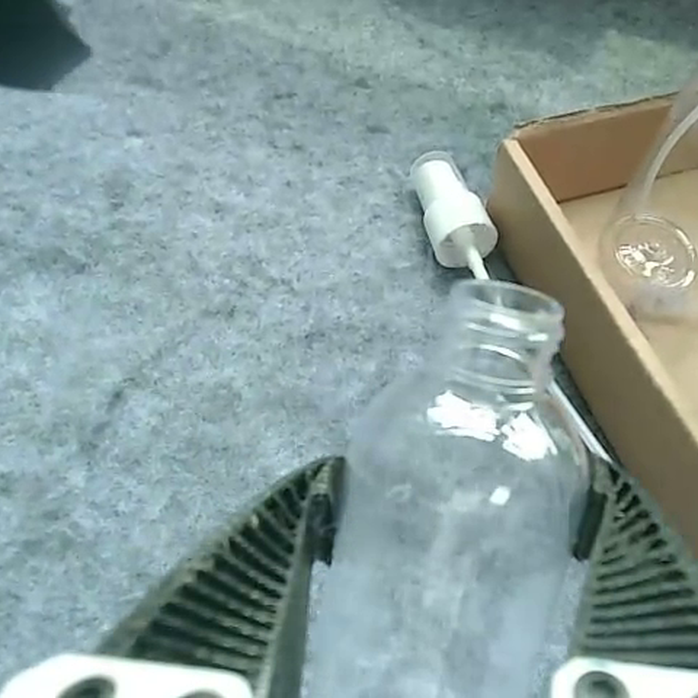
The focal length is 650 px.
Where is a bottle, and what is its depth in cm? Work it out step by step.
Position in the image: (467, 458)
Edge pixels: (348, 476), (571, 521)
Span in the image = √((571 − 348)² + (521 − 476)²) = 227 px
True span ≈ 4.0 cm
Distance = focal length × true span ÷ span in the image = 650 × 4.0 ÷ 227 = 11.5 cm
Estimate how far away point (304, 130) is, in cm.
26.1
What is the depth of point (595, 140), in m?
0.235
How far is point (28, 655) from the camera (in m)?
0.162
